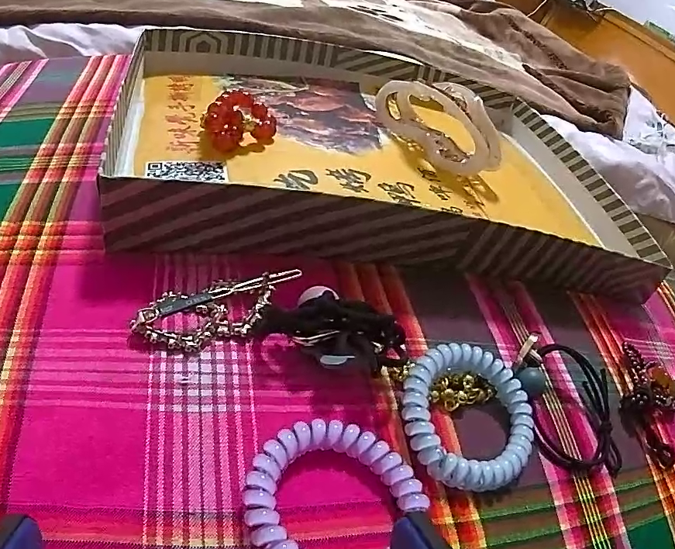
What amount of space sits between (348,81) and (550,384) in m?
0.287

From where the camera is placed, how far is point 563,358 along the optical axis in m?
0.207

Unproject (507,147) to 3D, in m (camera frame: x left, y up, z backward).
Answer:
(-0.149, 0.113, -0.386)

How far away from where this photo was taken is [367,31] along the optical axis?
847 millimetres

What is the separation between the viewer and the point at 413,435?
0.470ft

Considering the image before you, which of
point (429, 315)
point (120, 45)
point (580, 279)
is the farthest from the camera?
point (120, 45)

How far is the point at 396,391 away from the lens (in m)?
0.161

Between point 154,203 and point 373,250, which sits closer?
point 154,203

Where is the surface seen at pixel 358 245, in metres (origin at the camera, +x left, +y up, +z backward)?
(-0.009, 0.012, -0.195)

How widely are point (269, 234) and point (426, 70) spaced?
0.285m

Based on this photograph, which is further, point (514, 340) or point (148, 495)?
point (514, 340)

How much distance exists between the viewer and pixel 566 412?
18.3cm

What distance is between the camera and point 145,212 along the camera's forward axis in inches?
6.36

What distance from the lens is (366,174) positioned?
0.260 m

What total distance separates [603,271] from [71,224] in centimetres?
26.9

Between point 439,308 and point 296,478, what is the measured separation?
0.339 feet

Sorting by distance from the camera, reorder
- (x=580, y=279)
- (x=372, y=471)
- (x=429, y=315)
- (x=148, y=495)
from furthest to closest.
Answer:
(x=580, y=279) > (x=429, y=315) > (x=372, y=471) > (x=148, y=495)

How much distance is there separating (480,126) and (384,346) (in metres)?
0.192

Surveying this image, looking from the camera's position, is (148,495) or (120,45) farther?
(120,45)

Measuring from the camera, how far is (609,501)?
0.512 ft

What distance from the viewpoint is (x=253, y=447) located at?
0.425 feet

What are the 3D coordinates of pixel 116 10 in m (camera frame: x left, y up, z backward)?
(0.294, 0.424, -0.593)

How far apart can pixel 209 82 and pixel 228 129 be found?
0.372 ft
